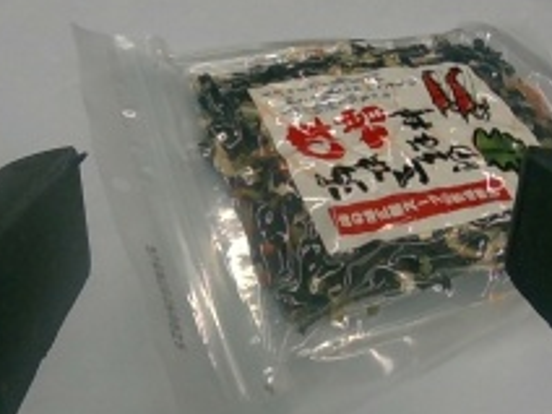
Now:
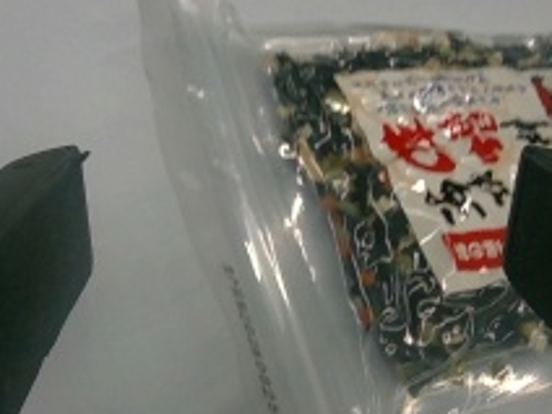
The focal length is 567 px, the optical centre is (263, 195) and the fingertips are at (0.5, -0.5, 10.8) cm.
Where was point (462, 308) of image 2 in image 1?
[339, 263]
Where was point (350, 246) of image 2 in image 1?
[253, 224]
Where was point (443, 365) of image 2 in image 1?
[325, 308]
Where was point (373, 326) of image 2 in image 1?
[270, 284]
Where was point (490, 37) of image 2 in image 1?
[390, 41]
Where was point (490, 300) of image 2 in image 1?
[365, 255]
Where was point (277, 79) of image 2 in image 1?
[199, 96]
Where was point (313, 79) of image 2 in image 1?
[229, 93]
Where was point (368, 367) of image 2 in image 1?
[265, 315]
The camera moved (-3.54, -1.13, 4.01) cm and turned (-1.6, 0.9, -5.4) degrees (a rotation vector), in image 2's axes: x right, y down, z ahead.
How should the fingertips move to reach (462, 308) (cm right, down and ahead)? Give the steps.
Match in image 1: (339, 263)
Lens distortion: small
Without the rotation = (339, 263) rotated by (1.6, -0.9, 5.4) degrees = (324, 253)
Disparity in x = 324 - 462 = -138 px
Pixels from centre = 324 - 263 = 61 px
Depth = (focal length * move right - pixels from centre * move ahead) / disparity = (567 * (-3.54) - 61 * 4.01) / (-138) = (-2007.18 - 244.61) / (-138) = -2251.79 / (-138) = 16.3 cm
Right of the camera = (x - centre x) * depth / focal length = (462 - 263) * 16.3 / 567 = 5.7 cm
Down from the camera = (y - centre y) * depth / focal length = (308 - 195) * 16.3 / 567 = 3.2 cm
From the fingertips = (right, down, depth) - fingertips = (5.7, 3.2, 16.3) - (0.5, -0.5, 10.8) = (5.2, 3.7, 5.5) cm
Between the fingers? no
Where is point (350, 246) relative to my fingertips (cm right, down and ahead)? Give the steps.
Match in image 1: (253, 224)
Lens distortion: small
Without the rotation = (253, 224) rotated by (1.6, -0.9, 5.4) degrees = (242, 207)
Disparity in x = 242 - 350 = -108 px
Pixels from centre = 242 - 263 = -21 px
Depth = (focal length * move right - pixels from centre * move ahead) / disparity = (567 * (-3.54) - (-21) * 4.01) / (-108) = (-2007.18 - (-84.21)) / (-108) = -1922.97 / (-108) = 17.8 cm
Right of the camera = (x - centre x) * depth / focal length = (350 - 263) * 17.8 / 567 = 2.7 cm
Down from the camera = (y - centre y) * depth / focal length = (246 - 195) * 17.8 / 567 = 1.6 cm
From the fingertips = (right, down, depth) - fingertips = (2.7, 1.6, 17.8) - (0.5, -0.5, 10.8) = (2.2, 2.1, 7.0) cm
Between the fingers? no
